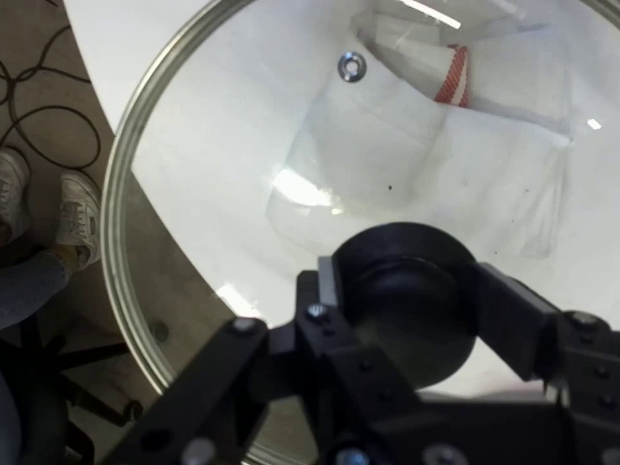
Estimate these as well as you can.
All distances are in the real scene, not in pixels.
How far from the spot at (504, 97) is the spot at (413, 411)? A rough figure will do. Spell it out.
Two hundred thirty-eight millimetres

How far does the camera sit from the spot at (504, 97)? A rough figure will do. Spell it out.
Two hundred seventy-three millimetres

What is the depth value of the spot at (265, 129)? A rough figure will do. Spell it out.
Three hundred nineteen millimetres

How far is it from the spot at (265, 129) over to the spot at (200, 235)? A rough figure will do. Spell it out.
One hundred nine millimetres

